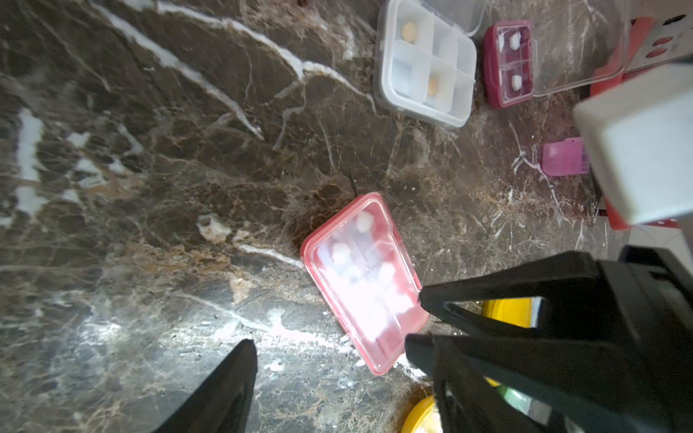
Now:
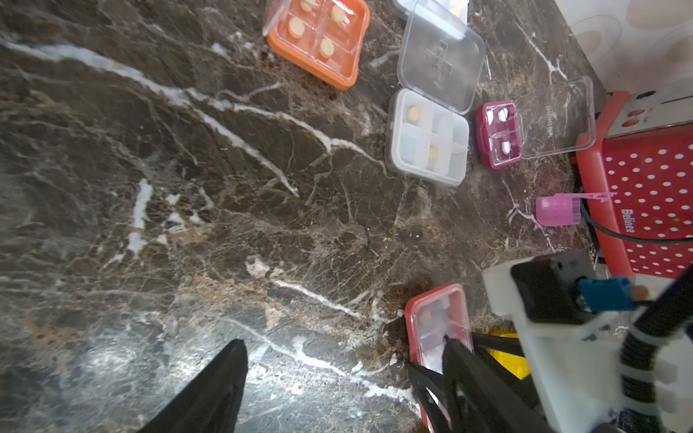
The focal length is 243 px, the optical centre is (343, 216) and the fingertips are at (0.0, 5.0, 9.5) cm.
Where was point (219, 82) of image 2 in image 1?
out of view
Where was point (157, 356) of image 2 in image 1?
[88, 344]
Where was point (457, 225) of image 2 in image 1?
[458, 175]
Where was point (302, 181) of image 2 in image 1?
[267, 118]
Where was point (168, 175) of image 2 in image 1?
[66, 105]
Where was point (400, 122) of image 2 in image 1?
[393, 40]
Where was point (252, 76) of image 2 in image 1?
out of view
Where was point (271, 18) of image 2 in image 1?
out of view
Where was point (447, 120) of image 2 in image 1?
[452, 40]
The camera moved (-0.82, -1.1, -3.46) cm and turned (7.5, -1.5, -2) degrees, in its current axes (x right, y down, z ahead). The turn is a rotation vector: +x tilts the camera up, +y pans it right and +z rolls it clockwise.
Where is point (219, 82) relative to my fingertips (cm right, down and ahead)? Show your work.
Same point in image 1: out of view, so can't triangulate
Estimated depth: about 15.5 cm
Right of the camera: about -7.9 cm
Down from the camera: about -8.1 cm
Offset = (right, down, depth) - fingertips = (-7.9, -8.1, 15.5) - (0.0, 5.0, 9.5) = (-7.9, -13.1, 6.0) cm
If I closed now, would that point be between the fingertips? no
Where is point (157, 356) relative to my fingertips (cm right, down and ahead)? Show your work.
Same point in image 1: (88, 344)
Lens distortion: small
With the camera's turn undone = (88, 344) rotated by (-7.5, 1.5, 2) degrees = (77, 374)
Shift in x = 77 - 157 = -80 px
Pixels from centre = 77 - 343 = -266 px
Depth = (focal length * move right - pixels from centre * move ahead) / shift = (243 * (-0.82) - (-266) * (-3.46)) / (-80) = (-199.26 - 920.36) / (-80) = -1119.62 / (-80) = 14.0 cm
Right of the camera: about -10.7 cm
Down from the camera: about 7.6 cm
Offset = (right, down, depth) - fingertips = (-10.7, 7.6, 14.0) - (0.0, 5.0, 9.5) = (-10.7, 2.6, 4.5) cm
If I closed now, would that point be between the fingertips? no
